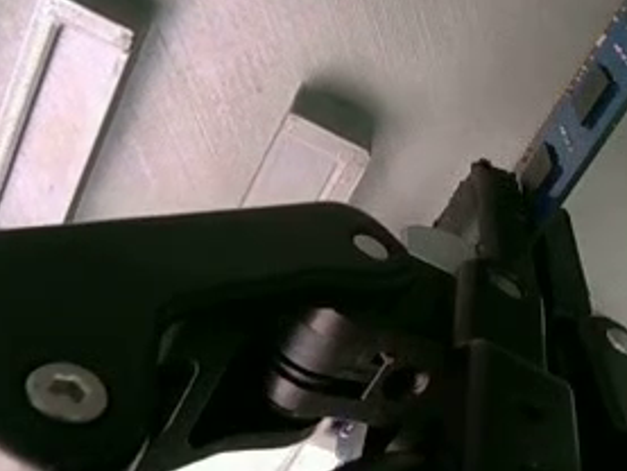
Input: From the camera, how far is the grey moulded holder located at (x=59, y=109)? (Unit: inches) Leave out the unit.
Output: 6.9
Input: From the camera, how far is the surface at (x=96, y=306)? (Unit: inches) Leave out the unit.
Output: 3.5
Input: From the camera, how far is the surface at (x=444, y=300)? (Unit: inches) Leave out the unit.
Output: 4.7
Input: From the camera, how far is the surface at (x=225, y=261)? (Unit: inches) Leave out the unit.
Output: 4.0
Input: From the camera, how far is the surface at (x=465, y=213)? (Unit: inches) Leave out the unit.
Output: 5.9
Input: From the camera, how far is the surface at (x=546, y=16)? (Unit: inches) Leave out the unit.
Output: 6.6
